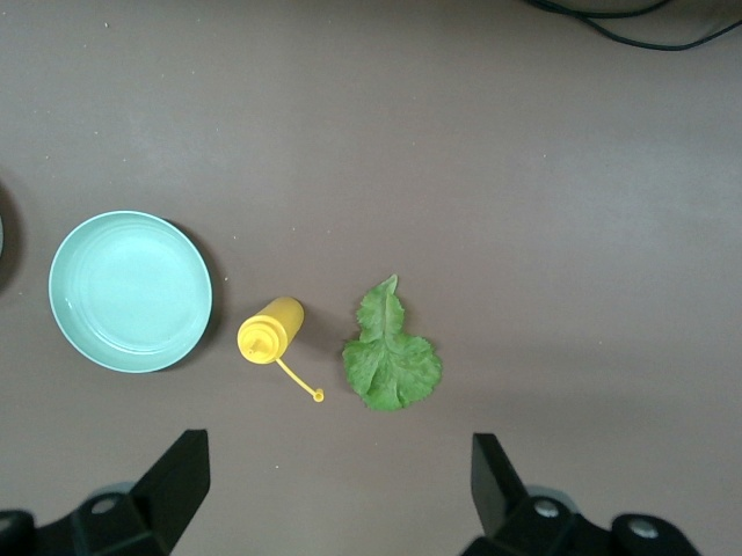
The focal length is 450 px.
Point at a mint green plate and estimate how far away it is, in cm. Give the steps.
Pixel: (130, 284)
Edge pixels: (56, 254), (204, 328)
Size in pixels = sqrt((204 - 56)^2 + (328 - 254)^2) = 165 px
Real size: about 19.7 cm
Distance = focal length * real size / size in pixels = 450 * 19.7 / 165 = 53.7 cm
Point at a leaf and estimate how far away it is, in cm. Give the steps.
Pixel: (392, 365)
Edge pixels: (360, 306), (411, 402)
Size in pixels = sqrt((411 - 360)^2 + (402 - 306)^2) = 109 px
Real size: about 13.9 cm
Distance = focal length * real size / size in pixels = 450 * 13.9 / 109 = 57.4 cm
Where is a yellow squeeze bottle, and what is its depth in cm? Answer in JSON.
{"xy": [269, 330], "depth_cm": 41.8}
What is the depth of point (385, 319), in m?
0.552
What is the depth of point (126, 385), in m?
0.579
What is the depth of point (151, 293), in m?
0.559
